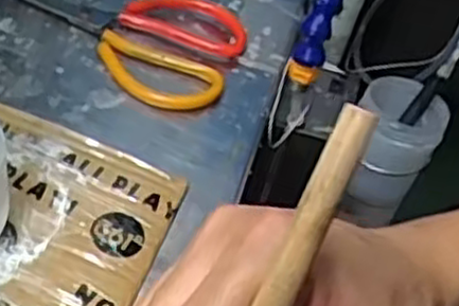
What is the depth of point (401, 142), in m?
0.669
